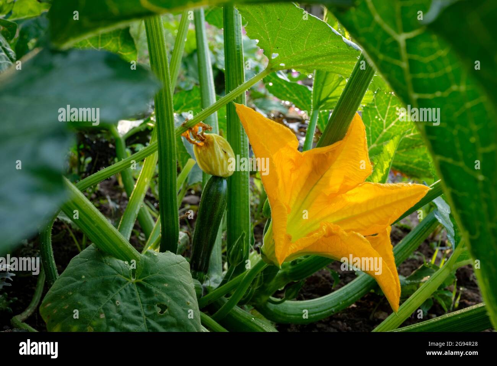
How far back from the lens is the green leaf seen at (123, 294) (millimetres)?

Roughly 491 mm from the viewpoint.

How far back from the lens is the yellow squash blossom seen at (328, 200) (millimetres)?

Roughly 507 mm from the viewpoint.

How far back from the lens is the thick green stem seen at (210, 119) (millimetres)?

Roughly 688 mm from the viewpoint.

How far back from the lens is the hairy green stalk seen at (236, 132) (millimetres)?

Roughly 610 mm from the viewpoint.

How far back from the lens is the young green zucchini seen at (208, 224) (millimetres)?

Roughly 589 mm from the viewpoint.

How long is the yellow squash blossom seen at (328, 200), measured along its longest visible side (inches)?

Roughly 6.7 in.

